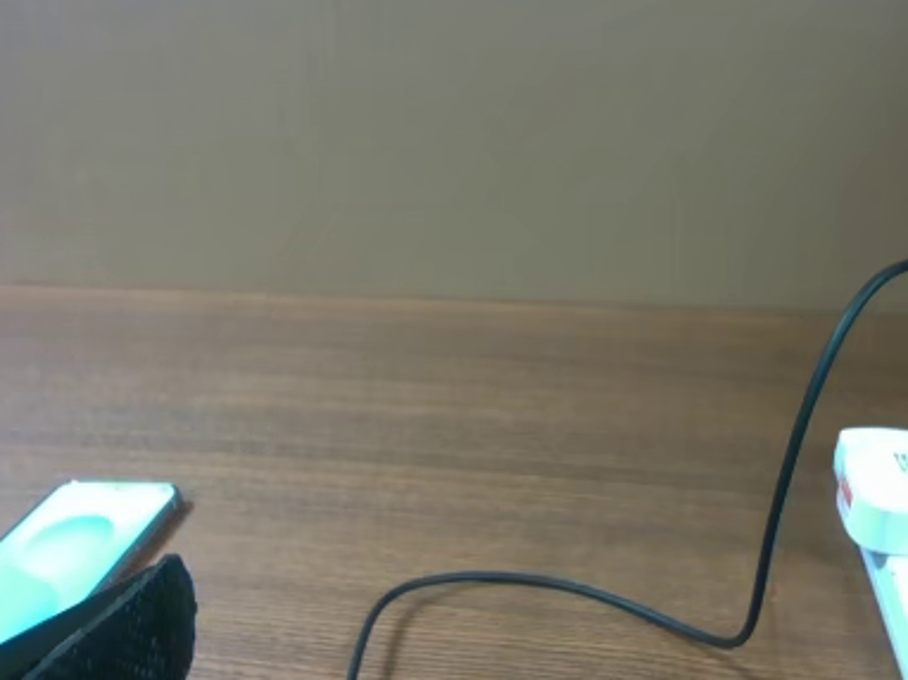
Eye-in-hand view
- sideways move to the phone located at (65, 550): 23.9 cm left
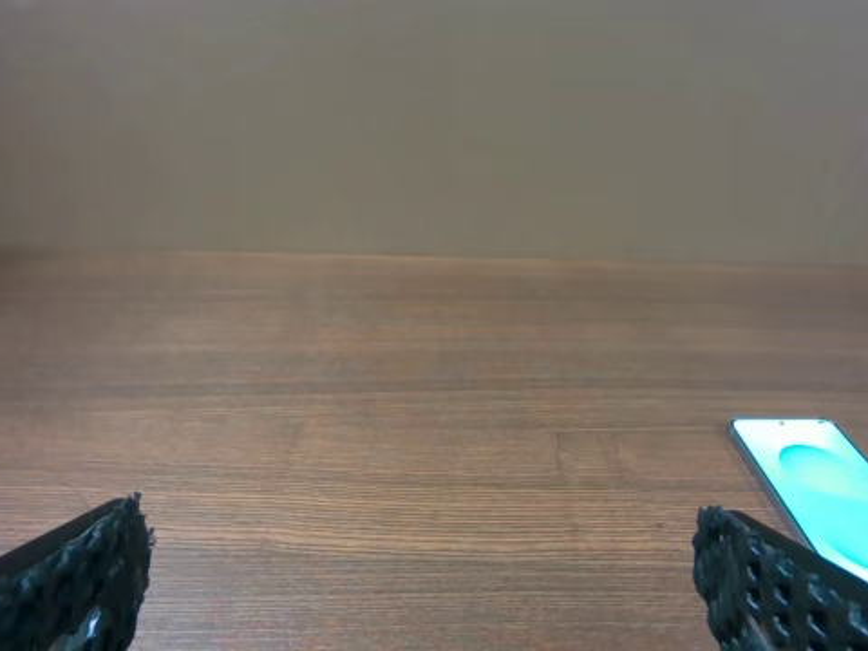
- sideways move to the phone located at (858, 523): 22.9 cm right
